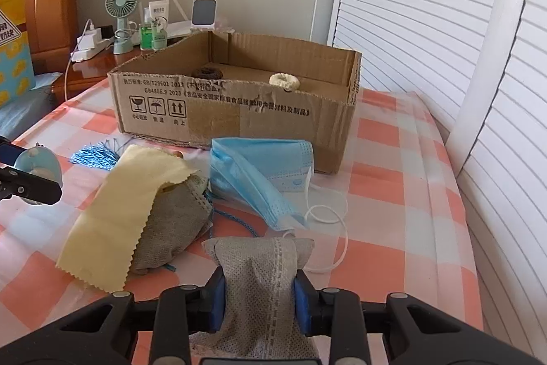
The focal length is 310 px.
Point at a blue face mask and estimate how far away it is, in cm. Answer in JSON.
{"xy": [249, 171], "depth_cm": 20.5}
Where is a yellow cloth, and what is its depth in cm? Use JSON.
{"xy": [102, 240], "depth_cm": 18.5}
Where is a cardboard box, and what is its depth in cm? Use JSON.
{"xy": [162, 104], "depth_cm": 28.1}
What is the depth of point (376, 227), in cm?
24.0
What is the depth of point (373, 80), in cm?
67.8
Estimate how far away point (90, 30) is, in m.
0.70
